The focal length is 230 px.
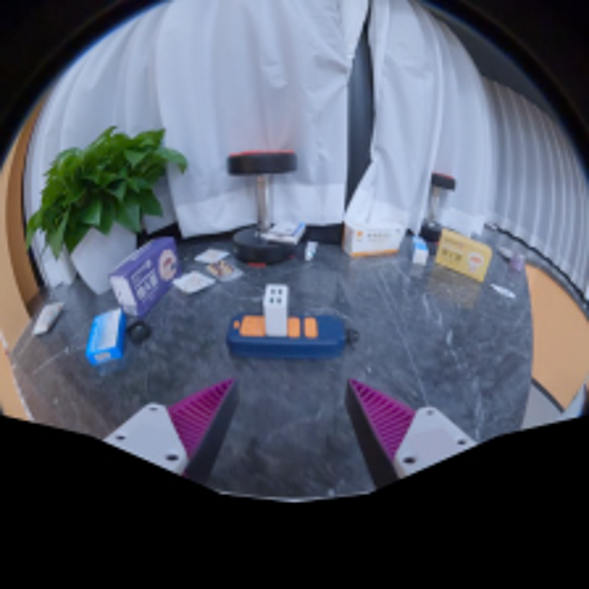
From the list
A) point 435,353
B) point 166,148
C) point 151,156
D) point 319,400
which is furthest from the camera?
point 166,148

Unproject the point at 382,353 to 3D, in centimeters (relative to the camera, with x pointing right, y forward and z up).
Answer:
(13.1, 31.9, -9.0)

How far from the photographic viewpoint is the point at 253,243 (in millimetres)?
536

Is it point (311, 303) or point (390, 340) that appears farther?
point (311, 303)

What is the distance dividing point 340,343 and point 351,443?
0.446ft

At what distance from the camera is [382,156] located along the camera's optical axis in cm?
52.3

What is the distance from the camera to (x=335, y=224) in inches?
24.05

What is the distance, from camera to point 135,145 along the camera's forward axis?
1.045 ft

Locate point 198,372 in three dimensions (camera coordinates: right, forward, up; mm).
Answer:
(-133, 286, -108)

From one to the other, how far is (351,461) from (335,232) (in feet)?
1.860

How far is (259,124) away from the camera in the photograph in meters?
0.449

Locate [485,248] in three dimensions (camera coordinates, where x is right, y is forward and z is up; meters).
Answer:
(0.545, 0.475, 0.129)

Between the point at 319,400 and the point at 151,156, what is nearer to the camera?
the point at 319,400

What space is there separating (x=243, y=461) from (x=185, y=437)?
15.7cm

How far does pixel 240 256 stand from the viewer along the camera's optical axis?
554 mm

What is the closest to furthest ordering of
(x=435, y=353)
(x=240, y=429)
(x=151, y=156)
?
(x=240, y=429) < (x=435, y=353) < (x=151, y=156)

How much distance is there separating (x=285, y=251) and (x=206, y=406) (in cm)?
46.5

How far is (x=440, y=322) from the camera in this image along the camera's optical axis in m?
0.375

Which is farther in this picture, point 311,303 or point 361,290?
point 361,290

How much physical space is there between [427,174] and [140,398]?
0.930m

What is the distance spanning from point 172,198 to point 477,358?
30.64 inches

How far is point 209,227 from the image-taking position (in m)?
0.614

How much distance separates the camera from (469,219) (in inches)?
31.33
